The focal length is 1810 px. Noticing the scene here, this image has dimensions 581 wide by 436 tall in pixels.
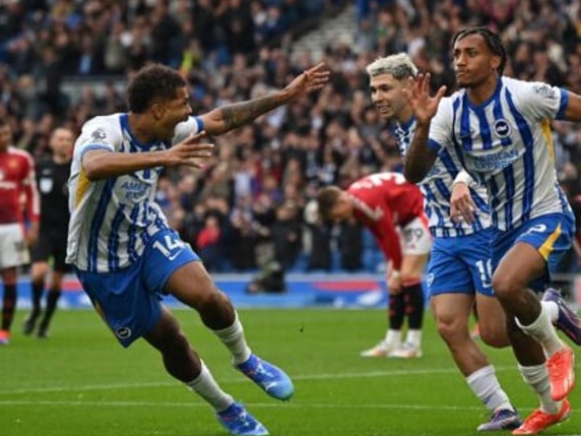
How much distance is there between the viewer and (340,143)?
3432cm

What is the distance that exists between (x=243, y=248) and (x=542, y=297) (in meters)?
22.5

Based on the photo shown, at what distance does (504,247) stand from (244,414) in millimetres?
2005

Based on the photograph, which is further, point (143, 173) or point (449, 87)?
point (449, 87)

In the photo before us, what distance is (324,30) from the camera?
138 ft

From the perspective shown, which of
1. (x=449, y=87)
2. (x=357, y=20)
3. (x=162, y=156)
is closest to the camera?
(x=162, y=156)

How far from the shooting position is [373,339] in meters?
23.2

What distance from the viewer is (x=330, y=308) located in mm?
32296

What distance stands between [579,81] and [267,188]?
21.6ft

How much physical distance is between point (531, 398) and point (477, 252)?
2.30 metres

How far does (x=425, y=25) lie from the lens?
36.4 metres

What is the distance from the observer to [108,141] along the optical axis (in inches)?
435

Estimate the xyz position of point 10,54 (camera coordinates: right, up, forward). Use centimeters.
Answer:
(-668, 390, 4327)

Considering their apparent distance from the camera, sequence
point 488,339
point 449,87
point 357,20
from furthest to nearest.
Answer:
1. point 357,20
2. point 449,87
3. point 488,339

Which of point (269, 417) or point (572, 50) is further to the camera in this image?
point (572, 50)

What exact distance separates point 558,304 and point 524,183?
40.7 inches

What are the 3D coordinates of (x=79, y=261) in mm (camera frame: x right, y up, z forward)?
(-1324, -274, 11393)

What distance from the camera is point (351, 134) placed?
34.0 metres

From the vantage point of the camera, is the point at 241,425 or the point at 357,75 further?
the point at 357,75

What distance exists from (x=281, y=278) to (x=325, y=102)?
13.9 ft

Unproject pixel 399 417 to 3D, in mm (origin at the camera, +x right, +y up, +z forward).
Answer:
(782, -1427, 12937)

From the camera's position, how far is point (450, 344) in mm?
11961

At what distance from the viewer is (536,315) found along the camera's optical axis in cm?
1125
